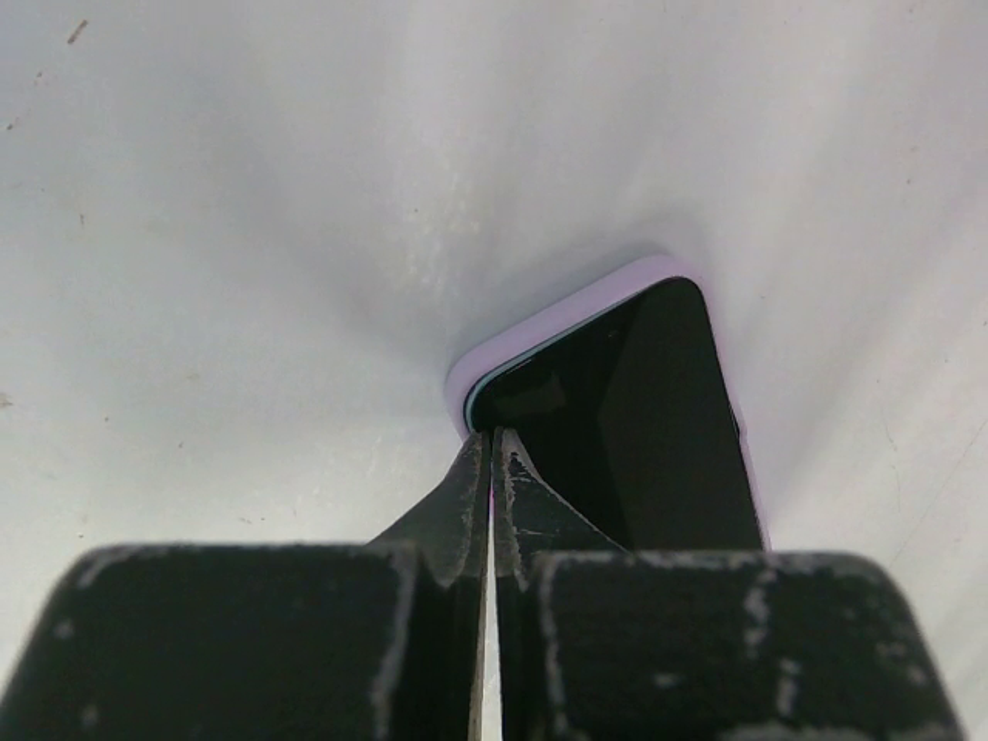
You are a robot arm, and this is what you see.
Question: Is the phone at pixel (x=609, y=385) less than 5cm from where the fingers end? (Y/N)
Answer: Y.

